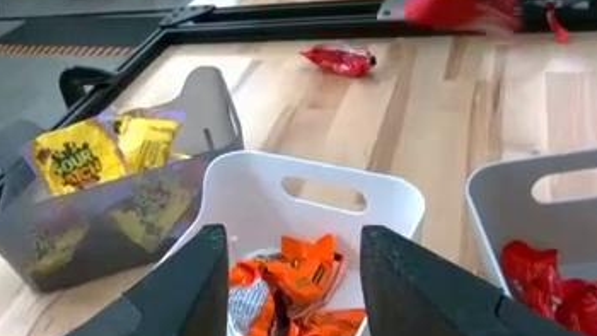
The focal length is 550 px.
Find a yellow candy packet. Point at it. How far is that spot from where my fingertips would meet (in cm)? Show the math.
Where the fingertips would meet: pixel (296, 248), depth: about 11.0 cm
Yellow candy packet: pixel (75, 156), depth: about 42.2 cm
Ahead = object depth - fingertip depth = 42.2 - 11.0 = 31.2 cm
Right of the fingertips: about -13.9 cm
Down from the fingertips: about -1.6 cm
Straight-line distance = sqrt(ahead^2 + right^2 + down^2) = sqrt(31.2^2 + (-13.9)^2 + (-1.6)^2) = 34.2 cm
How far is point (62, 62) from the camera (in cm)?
319.3
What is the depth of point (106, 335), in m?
0.064
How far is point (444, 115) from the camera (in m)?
0.478
